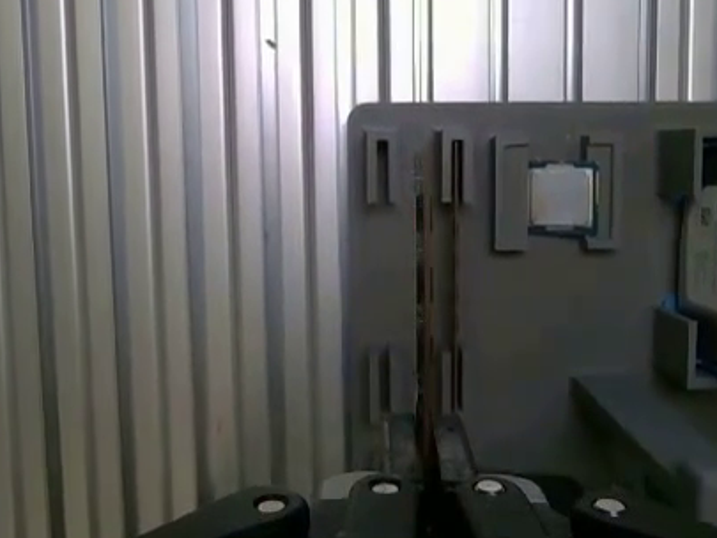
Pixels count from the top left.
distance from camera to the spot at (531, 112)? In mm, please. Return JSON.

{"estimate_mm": 348}

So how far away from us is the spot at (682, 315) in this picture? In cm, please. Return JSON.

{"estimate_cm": 35.4}

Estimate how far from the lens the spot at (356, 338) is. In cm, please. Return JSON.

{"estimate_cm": 36.9}

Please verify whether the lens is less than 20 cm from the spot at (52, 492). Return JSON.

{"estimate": false}

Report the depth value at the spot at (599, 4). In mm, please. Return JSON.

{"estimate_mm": 348}

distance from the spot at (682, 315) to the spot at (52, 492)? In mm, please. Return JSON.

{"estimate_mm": 345}

